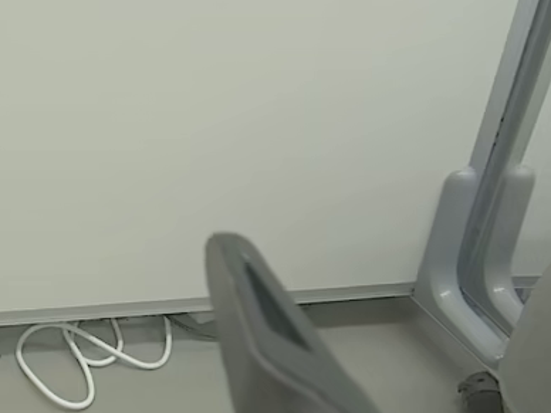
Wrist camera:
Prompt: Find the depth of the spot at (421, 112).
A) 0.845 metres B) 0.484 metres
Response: A

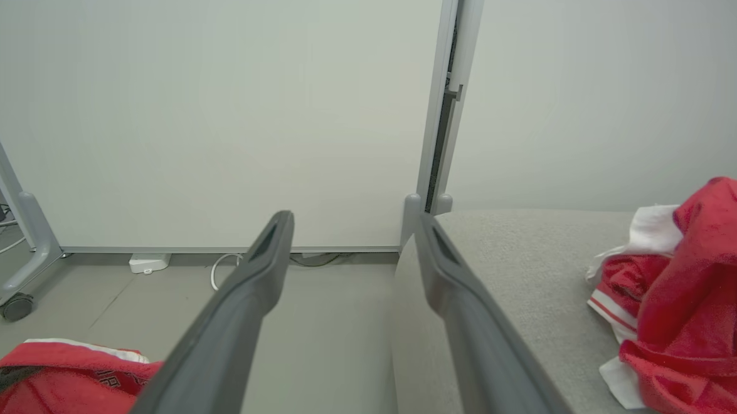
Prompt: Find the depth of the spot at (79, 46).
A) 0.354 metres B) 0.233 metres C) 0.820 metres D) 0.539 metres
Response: D

